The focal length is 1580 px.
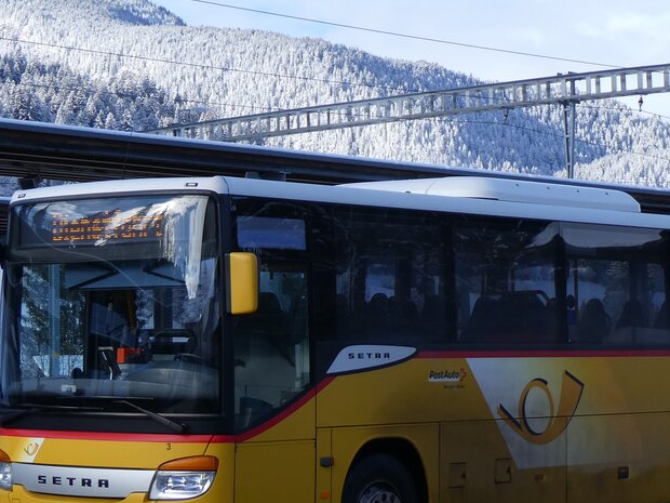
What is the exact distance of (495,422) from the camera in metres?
13.5

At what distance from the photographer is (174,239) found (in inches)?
462

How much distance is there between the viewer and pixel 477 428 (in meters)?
13.3

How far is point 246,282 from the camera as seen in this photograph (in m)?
11.2

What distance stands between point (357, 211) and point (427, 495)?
2.41 meters

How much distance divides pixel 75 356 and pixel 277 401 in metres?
1.58

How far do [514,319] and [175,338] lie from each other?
11.6ft

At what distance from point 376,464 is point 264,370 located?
55.5 inches

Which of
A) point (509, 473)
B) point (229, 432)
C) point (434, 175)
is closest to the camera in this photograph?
point (229, 432)

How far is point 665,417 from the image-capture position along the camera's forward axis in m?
15.1

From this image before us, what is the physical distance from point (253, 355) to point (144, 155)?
16.5 meters

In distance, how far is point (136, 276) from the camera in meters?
11.9

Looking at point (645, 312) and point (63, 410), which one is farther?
point (645, 312)

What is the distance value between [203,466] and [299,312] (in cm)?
147

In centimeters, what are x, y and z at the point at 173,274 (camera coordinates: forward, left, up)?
(1172, 119, -17)

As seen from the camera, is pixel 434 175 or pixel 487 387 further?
pixel 434 175

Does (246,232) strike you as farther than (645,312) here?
No

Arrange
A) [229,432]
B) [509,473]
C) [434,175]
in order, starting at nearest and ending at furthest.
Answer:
[229,432] < [509,473] < [434,175]

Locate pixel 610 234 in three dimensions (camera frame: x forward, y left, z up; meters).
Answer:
(14.80, -2.60, 0.16)

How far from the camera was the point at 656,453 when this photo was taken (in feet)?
49.3

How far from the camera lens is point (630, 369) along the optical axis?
14772 millimetres

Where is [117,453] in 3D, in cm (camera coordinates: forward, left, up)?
(1165, 160, -148)

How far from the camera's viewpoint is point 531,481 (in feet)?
45.1
